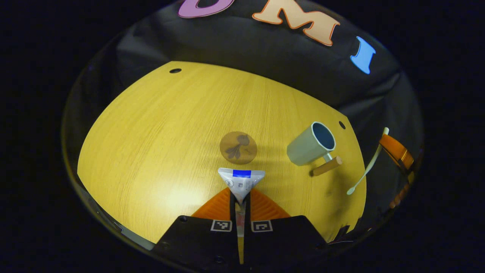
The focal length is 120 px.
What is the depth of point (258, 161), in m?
0.247
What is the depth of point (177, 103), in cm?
29.3
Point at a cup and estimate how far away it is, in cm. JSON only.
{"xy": [312, 146], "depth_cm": 19.4}
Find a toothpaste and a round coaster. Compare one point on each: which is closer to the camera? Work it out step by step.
Toothpaste: pixel (241, 180), depth ≈ 11.3 cm
Round coaster: pixel (238, 144), depth ≈ 26.1 cm
Depths: 11.3 < 26.1
Answer: toothpaste
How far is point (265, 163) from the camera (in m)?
0.248
